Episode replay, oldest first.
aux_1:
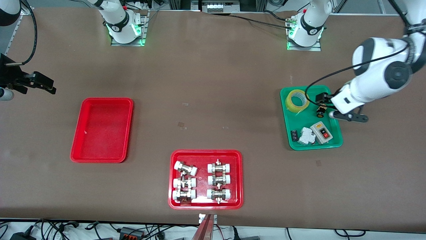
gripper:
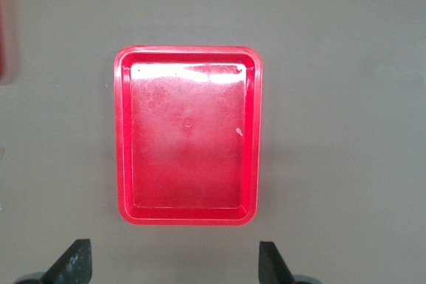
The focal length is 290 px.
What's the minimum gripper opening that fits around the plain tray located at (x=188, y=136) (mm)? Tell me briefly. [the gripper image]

Around 266 millimetres across.

